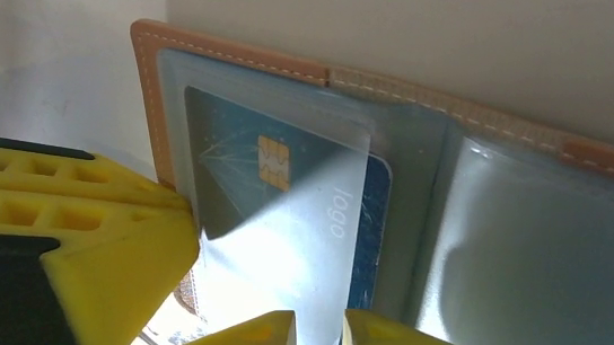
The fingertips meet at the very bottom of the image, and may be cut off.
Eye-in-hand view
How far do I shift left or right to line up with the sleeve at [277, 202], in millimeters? left by 10
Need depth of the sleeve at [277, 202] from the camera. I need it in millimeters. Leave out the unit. 103
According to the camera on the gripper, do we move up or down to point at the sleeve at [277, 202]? up
